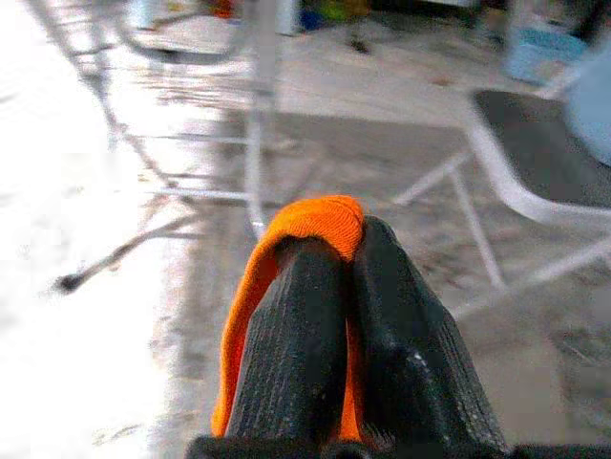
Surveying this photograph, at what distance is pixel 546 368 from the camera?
2.856 feet

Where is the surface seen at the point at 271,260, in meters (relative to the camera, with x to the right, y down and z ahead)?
(-0.007, 0.008, 0.085)

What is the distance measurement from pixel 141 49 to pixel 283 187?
0.506 metres

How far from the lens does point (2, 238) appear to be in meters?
0.917

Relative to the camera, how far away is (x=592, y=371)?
0.879m

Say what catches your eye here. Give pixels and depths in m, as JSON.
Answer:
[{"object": "orange cloth", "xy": [315, 221], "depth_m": 0.080}]

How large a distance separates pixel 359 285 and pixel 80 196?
113.5 cm

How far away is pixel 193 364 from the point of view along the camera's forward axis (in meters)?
0.795

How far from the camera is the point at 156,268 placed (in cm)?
92.1

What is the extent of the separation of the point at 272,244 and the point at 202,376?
2.585 ft

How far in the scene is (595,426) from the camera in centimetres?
80.9

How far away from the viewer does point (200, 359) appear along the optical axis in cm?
80.4

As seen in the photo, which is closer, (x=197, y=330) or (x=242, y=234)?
(x=197, y=330)

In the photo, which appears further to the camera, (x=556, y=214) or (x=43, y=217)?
(x=43, y=217)

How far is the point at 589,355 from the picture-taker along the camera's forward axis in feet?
2.963

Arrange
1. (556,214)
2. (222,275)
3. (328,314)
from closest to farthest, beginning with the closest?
(328,314) → (556,214) → (222,275)

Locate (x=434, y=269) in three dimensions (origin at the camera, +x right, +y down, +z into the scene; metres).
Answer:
(0.337, 0.113, 1.006)

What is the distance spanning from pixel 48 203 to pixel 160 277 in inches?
15.12
